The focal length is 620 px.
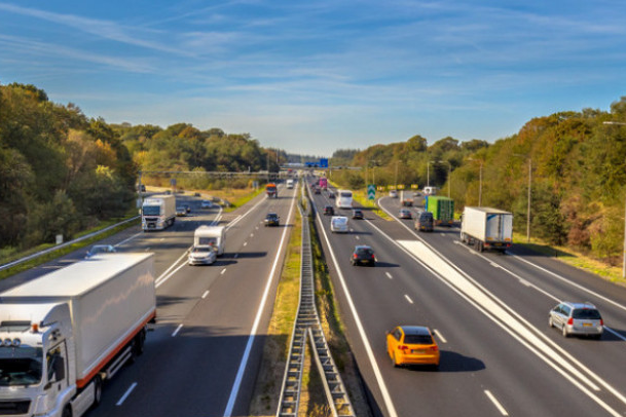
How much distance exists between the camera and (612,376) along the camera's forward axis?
2216 cm

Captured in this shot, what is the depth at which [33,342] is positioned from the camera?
14.2 meters

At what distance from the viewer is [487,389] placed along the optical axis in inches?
796

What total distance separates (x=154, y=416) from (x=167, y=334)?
9863mm

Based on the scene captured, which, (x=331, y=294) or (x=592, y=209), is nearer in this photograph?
(x=331, y=294)

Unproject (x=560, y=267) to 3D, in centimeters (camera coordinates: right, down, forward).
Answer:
(2040, 489, 5061)

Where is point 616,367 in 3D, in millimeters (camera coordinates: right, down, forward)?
(11660, 6109, 23379)

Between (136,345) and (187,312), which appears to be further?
(187,312)

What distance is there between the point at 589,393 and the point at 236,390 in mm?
11567

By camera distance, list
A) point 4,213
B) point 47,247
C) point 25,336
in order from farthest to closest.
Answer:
point 4,213 → point 47,247 → point 25,336

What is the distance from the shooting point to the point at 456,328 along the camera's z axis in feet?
95.7

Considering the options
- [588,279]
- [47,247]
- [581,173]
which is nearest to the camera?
[588,279]

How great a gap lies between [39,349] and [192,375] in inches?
296

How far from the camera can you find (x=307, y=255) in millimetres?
44681

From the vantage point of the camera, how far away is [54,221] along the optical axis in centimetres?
6356

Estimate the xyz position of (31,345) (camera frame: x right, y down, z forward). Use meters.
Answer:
(-6.42, 3.14, 14.19)

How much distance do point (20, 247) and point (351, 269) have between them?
35841mm

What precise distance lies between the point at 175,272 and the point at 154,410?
88.5 feet

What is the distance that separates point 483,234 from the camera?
2242 inches

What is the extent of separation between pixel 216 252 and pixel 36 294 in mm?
33339

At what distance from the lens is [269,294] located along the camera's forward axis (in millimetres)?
35845

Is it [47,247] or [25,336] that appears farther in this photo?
[47,247]

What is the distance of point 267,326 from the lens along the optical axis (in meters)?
28.0
